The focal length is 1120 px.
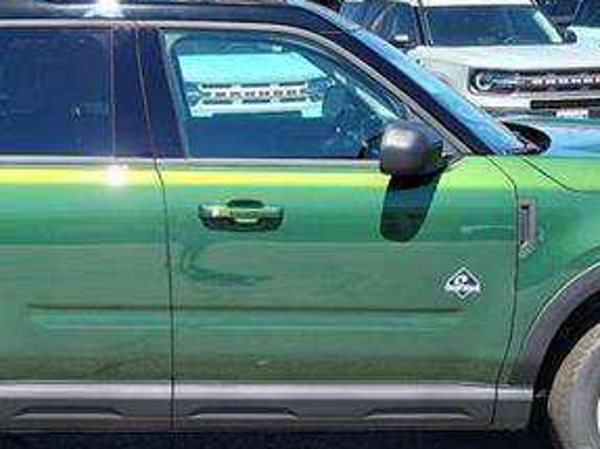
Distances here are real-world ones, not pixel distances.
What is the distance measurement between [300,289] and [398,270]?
12.7 inches

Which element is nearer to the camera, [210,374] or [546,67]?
[210,374]

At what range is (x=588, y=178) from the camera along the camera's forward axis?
3.74 m

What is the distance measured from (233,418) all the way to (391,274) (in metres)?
0.72

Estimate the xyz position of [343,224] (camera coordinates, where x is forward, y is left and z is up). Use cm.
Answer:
(359, -14, 0)

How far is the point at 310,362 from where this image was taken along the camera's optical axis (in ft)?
12.1

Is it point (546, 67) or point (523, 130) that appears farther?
point (546, 67)

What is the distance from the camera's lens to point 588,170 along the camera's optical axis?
12.4 ft

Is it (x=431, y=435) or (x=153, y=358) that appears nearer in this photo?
(x=153, y=358)

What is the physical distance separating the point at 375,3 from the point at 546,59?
3.09 meters

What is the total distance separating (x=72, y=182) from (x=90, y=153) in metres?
0.14

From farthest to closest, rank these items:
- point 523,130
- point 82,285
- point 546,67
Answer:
point 546,67, point 523,130, point 82,285

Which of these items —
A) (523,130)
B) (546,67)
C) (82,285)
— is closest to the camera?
(82,285)

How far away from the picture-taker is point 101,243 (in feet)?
11.6

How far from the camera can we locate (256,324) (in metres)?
3.63

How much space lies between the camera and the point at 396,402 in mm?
3736

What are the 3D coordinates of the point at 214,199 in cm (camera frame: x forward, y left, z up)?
(356, 28, 8)

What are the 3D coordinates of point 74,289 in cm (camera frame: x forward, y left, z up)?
(357, 73, -21)

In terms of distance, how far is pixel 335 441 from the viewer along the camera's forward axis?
4665 mm

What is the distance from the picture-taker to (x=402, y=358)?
3715 millimetres

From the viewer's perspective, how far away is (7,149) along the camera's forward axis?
3632 millimetres

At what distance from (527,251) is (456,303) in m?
0.28

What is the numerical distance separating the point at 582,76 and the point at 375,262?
803 centimetres
